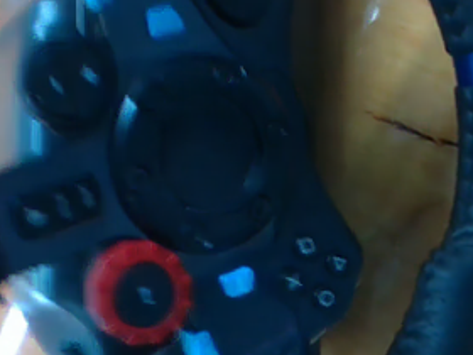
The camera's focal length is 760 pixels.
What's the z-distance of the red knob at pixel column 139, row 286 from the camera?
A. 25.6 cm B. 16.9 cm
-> A.
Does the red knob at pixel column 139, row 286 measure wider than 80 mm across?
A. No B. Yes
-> A.
